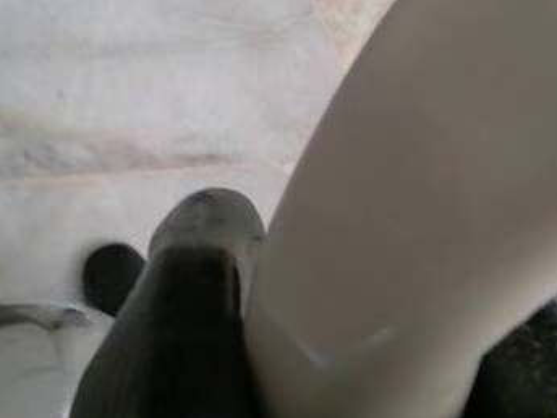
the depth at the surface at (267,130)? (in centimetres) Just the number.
63.8

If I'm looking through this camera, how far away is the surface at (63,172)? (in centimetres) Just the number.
62.3

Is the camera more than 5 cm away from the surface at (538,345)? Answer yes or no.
Yes.

